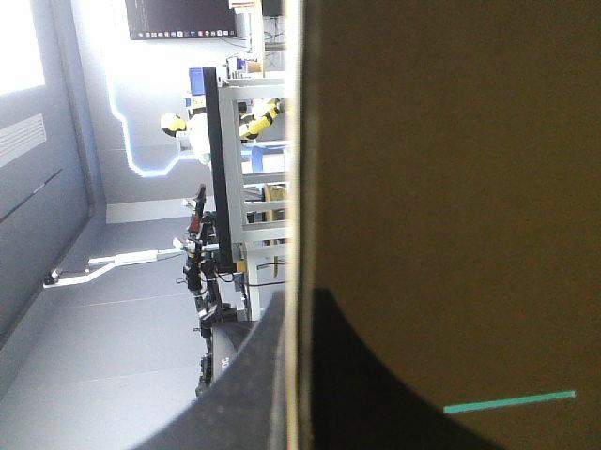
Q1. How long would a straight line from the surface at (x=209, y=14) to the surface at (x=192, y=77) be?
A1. Around 344 cm

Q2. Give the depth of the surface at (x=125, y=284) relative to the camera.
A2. Around 468 cm

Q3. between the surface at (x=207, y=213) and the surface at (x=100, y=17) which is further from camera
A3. The surface at (x=100, y=17)

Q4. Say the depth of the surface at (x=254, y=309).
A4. Around 222 cm

